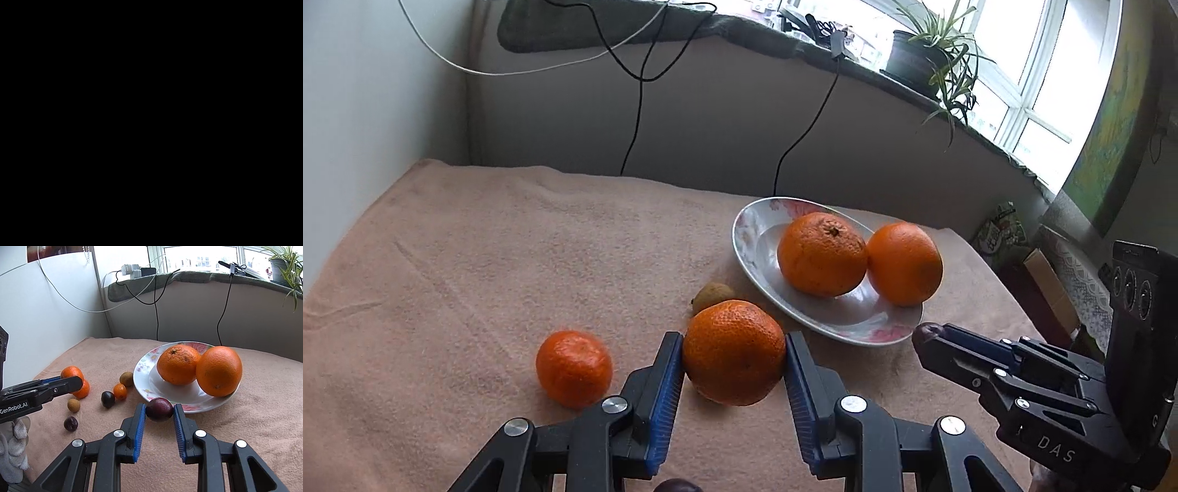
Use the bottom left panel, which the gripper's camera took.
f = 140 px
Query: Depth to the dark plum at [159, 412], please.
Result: Approx. 4.4 in.
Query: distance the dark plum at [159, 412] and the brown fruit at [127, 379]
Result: Approx. 5.5 in.
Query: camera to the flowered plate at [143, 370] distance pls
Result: Approx. 9.6 in.
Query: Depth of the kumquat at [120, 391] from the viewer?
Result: Approx. 8.8 in.
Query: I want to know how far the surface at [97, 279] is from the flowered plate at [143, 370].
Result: Approx. 21.0 in.
